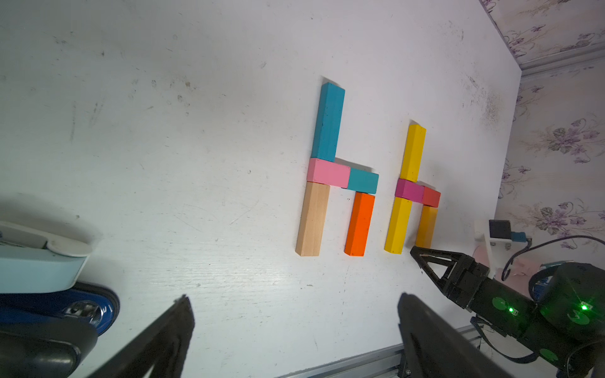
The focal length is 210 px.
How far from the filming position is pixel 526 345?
27.3 cm

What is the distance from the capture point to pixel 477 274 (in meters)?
0.32

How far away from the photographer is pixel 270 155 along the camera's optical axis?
0.812 feet

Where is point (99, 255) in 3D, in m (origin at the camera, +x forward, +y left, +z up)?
(0.180, 0.171, -0.055)

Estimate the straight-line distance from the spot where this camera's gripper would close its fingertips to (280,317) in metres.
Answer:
0.21

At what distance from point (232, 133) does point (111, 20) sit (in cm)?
12.1

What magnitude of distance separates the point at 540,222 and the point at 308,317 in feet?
2.40

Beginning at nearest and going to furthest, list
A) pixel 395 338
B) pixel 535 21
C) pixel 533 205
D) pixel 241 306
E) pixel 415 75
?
pixel 241 306, pixel 415 75, pixel 395 338, pixel 535 21, pixel 533 205

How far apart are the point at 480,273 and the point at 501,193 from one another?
0.51 m

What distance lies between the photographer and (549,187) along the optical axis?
591 millimetres

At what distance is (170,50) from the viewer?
190mm

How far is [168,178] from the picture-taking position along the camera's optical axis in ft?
0.65

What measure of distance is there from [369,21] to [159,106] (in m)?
0.29

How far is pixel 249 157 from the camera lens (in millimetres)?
236

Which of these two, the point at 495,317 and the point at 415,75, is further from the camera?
the point at 415,75

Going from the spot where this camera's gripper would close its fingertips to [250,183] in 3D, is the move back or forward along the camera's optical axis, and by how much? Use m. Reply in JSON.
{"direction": "forward", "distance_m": 0.144}

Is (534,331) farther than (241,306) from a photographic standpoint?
Yes

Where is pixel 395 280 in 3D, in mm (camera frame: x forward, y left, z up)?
(394, -179, -164)

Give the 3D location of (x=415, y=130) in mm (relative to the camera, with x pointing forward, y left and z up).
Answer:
(363, -198, 91)

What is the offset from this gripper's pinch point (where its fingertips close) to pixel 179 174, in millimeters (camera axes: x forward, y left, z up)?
(108, 116, 62)

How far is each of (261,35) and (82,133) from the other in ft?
0.60

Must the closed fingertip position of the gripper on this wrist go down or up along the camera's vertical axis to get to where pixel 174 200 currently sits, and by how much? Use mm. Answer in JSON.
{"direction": "up", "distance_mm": 38}

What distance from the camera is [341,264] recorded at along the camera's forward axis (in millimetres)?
322

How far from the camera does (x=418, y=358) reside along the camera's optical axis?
0.09 meters

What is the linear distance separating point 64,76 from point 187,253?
165mm

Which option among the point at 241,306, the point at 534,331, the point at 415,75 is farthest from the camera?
the point at 415,75

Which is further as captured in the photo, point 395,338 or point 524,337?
point 395,338
